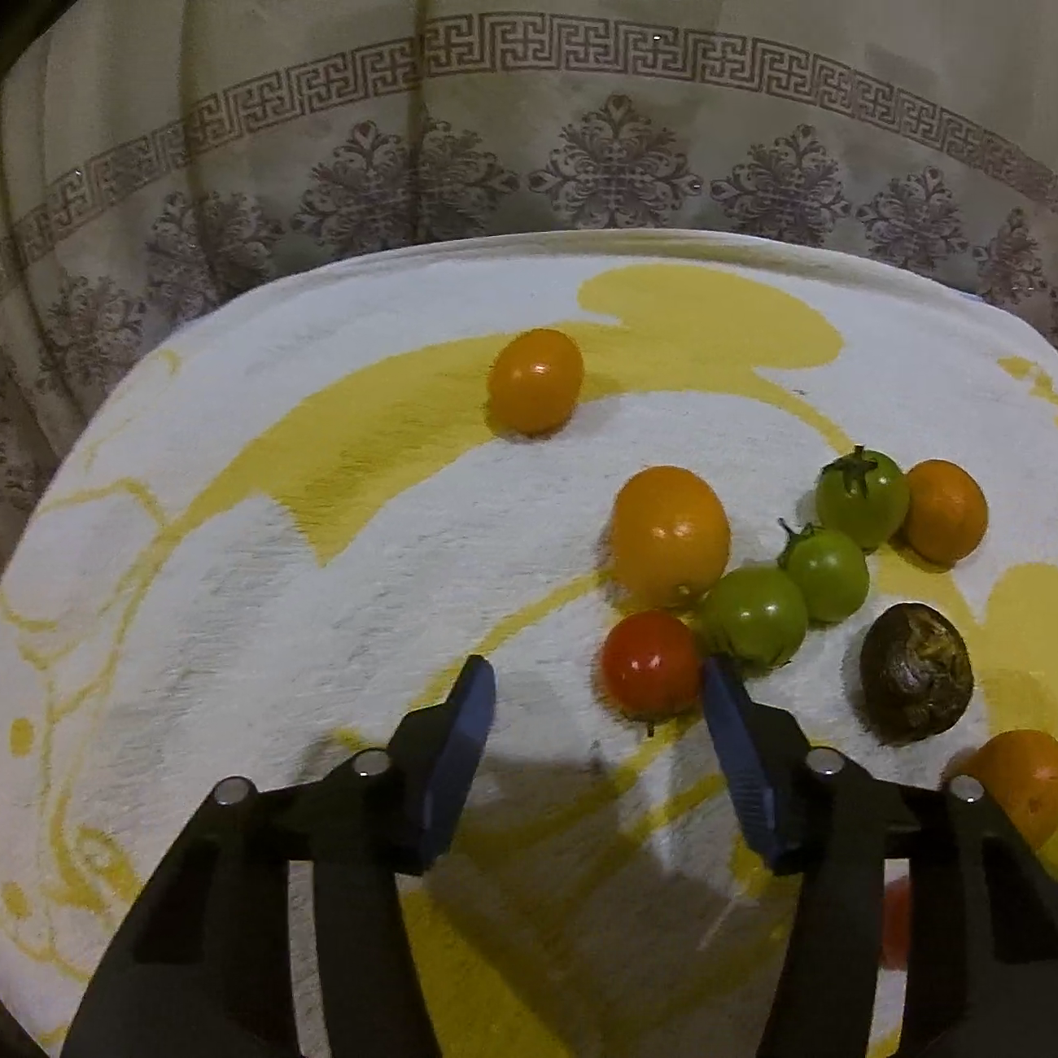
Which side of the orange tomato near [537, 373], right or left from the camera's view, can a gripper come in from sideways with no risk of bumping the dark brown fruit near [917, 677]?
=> Left.
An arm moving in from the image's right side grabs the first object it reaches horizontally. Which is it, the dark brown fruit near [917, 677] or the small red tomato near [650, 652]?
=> The dark brown fruit.
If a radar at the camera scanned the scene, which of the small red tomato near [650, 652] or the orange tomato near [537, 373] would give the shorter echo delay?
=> The small red tomato.
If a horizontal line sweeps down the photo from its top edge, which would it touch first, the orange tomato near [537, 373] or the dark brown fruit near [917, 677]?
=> The orange tomato.
